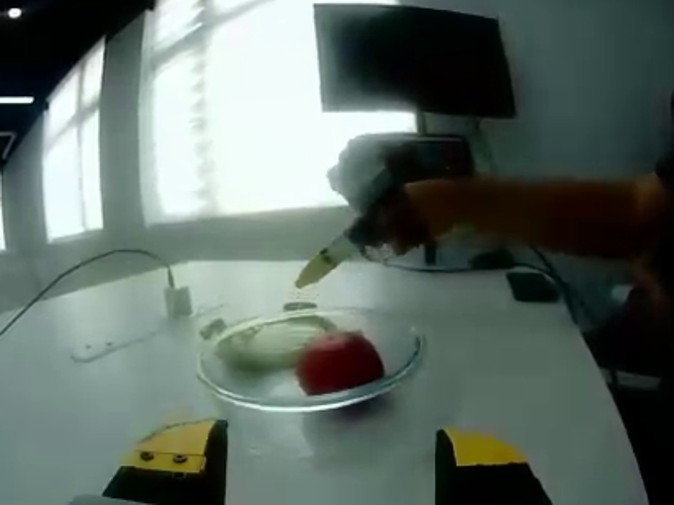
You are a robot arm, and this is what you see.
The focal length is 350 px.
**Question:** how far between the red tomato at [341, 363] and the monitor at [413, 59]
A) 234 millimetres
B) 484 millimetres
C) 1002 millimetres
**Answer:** C

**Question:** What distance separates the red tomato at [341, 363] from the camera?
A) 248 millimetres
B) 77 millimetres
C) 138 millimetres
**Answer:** A

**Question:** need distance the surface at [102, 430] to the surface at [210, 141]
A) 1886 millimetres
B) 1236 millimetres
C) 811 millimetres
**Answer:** A

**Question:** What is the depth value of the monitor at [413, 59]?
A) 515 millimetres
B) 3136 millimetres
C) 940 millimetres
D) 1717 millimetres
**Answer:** C

